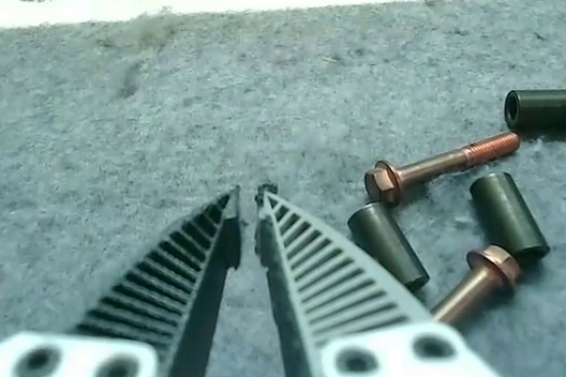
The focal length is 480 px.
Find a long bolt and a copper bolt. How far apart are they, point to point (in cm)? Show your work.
Long bolt: at (387, 182), depth ≈ 20.4 cm
Copper bolt: at (494, 271), depth ≈ 18.0 cm
Gap in the image plane ≈ 4.5 cm
Depth gap = 20.4 − 18.0 = 2.4 cm
Total distance = √(gap in the image plane² + depth gap²) = √(4.5² + 2.4²) = 5.1 cm
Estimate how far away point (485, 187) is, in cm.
20.2
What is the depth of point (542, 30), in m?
0.276
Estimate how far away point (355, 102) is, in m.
0.253
